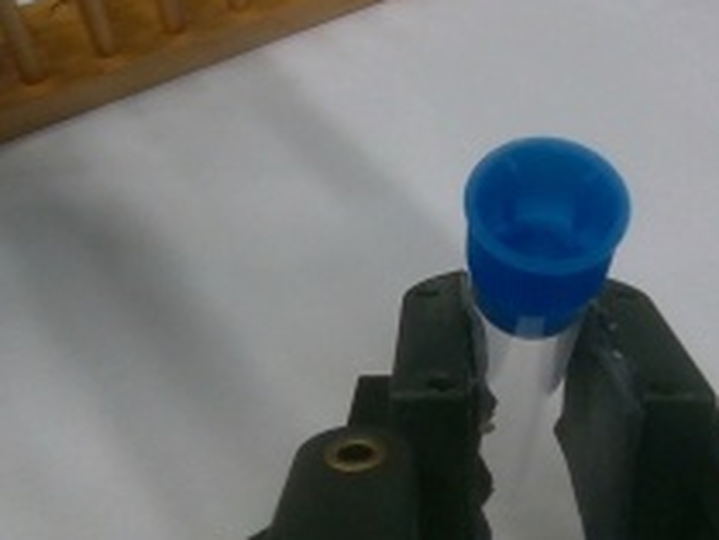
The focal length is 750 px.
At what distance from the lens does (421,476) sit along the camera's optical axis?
7.7cm

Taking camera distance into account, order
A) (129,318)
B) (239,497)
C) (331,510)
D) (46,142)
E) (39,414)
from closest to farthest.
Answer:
(331,510)
(239,497)
(39,414)
(129,318)
(46,142)

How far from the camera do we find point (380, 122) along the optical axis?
0.316 meters

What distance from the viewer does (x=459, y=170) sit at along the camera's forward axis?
0.294 m

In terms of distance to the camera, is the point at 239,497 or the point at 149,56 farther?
the point at 149,56

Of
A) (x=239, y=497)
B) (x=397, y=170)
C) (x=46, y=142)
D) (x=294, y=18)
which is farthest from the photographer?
(x=294, y=18)

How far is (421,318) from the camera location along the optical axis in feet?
0.302

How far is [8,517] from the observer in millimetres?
215

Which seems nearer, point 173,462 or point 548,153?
point 548,153

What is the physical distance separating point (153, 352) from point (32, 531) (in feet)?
0.203

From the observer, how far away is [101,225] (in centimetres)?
28.5

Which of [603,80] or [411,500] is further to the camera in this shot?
[603,80]

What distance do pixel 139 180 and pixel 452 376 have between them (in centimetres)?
24.5

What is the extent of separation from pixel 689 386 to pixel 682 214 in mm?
222

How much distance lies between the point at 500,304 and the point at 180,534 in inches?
6.47

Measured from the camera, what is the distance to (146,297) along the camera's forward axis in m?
0.263

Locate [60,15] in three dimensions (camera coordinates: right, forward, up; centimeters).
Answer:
(-13.0, 34.9, 11.2)

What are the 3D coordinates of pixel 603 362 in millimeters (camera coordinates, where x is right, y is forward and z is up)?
(28, 81, -10)

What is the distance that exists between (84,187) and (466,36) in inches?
7.17

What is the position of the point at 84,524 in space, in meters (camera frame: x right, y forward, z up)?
(-0.074, 0.211, -0.070)

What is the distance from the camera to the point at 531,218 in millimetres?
69

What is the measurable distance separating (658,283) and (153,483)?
0.176m

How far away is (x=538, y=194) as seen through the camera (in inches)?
2.69
